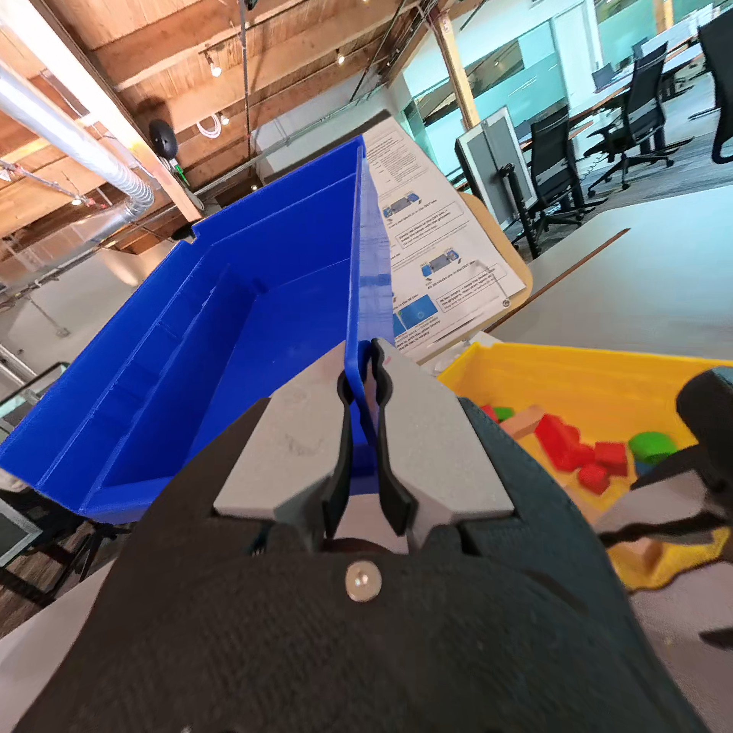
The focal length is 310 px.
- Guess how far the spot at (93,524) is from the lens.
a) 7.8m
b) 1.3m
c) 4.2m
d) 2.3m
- d
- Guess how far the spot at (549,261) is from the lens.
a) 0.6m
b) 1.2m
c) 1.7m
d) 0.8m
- d
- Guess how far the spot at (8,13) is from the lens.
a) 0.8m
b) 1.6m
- b
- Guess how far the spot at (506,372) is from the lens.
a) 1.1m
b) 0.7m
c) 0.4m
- c
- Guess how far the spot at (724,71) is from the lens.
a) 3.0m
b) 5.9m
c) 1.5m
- c
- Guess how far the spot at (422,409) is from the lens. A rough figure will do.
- 0.1m
